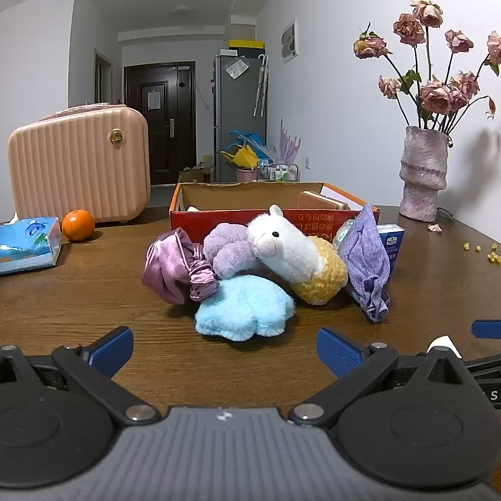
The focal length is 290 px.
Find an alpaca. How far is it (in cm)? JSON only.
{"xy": [299, 258], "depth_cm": 27.2}
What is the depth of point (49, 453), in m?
0.039
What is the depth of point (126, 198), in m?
0.536
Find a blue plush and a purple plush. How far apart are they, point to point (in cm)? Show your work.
Blue plush: pixel (245, 306), depth ≈ 25.2 cm
Purple plush: pixel (227, 251), depth ≈ 28.5 cm
Gap in the image plane ≈ 5.2 cm
Depth gap = 28.5 - 25.2 = 3.3 cm
Straight-line distance = √(gap in the image plane² + depth gap²) = √(5.2² + 3.3²) = 6.2 cm
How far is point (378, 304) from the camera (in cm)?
25.8
